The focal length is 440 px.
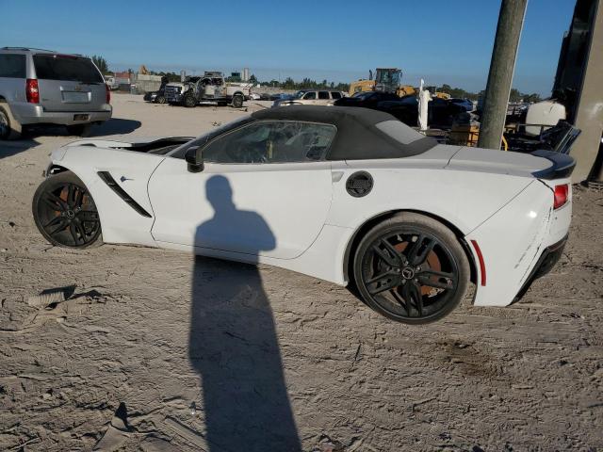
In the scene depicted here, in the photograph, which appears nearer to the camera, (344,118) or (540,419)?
(540,419)

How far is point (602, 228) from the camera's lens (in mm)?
5320

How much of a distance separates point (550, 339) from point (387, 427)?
1498 millimetres

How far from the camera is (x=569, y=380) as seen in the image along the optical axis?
249cm

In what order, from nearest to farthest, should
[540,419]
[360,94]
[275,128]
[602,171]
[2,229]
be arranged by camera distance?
[540,419], [275,128], [2,229], [602,171], [360,94]

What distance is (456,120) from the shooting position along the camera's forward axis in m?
9.54

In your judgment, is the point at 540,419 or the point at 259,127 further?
the point at 259,127

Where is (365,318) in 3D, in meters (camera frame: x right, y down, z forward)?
(0.45, 0.66, 3.11)

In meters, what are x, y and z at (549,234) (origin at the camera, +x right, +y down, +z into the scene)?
(1.56, 0.05, 2.76)

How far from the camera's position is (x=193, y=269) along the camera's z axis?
3.74 metres

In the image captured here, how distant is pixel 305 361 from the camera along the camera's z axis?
260 cm

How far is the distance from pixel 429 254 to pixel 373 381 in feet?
3.08

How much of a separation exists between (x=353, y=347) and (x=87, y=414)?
4.99ft

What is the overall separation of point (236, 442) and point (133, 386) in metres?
0.70

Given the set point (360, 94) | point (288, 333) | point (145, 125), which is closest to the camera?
point (288, 333)

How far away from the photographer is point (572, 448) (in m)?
2.00

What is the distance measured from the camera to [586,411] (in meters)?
2.24

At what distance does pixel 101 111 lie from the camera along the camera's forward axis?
10672 millimetres

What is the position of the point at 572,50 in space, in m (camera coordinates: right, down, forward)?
(8.22, -5.33, 13.30)

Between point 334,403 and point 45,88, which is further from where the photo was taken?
point 45,88

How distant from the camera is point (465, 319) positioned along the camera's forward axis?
3.16 m

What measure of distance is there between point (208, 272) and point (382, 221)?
1.57 metres

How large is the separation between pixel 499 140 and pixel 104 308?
4.84 m
